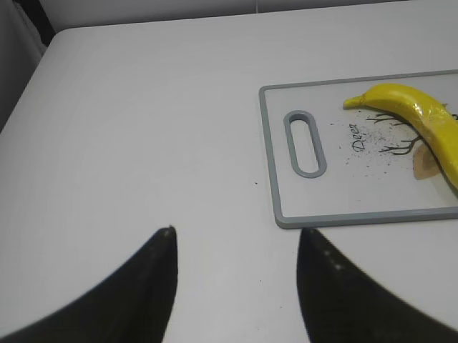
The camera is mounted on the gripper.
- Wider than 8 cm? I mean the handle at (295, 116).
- No
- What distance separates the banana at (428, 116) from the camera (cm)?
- 41.4 cm
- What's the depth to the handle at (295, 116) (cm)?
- 46.9 cm
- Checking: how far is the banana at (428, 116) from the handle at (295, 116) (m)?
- 0.155 m
